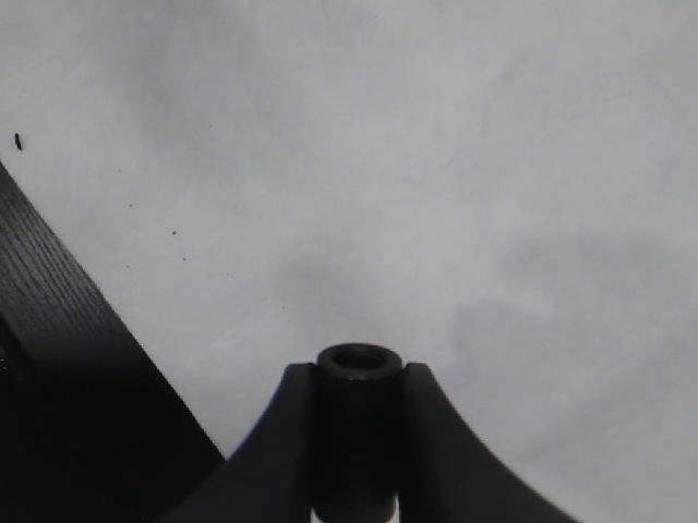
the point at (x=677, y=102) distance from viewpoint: 290 mm
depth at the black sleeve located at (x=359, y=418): 104 mm
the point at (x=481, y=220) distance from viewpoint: 283 mm
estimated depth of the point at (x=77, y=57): 267 mm
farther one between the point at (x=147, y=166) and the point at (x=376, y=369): the point at (x=147, y=166)
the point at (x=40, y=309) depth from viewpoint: 265 mm
